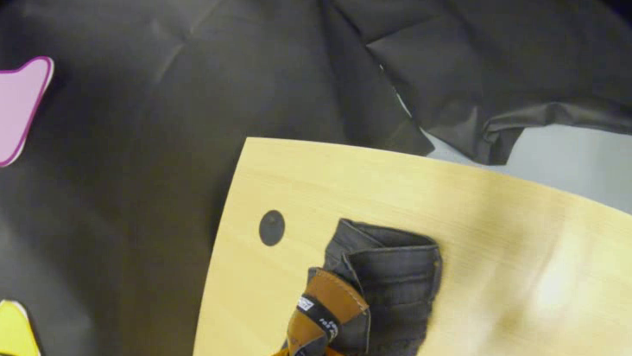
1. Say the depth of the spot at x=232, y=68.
17.6 in.
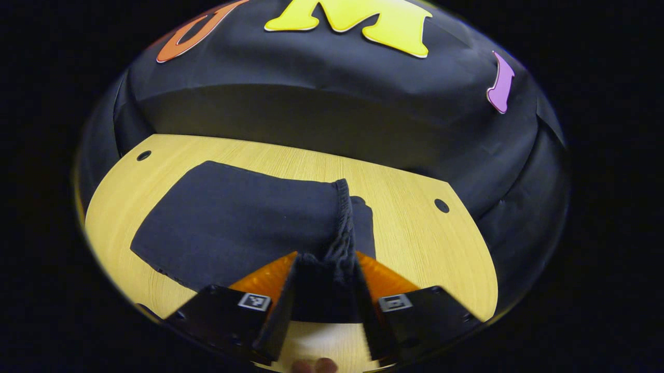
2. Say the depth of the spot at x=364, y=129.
14.4 in.
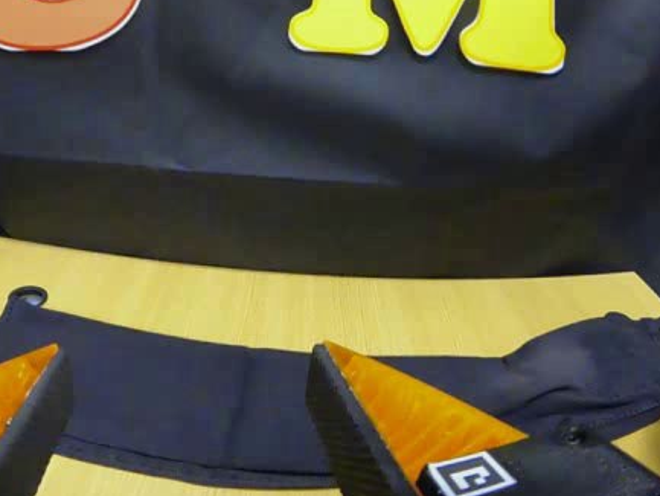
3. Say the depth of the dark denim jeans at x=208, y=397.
18.4 in.
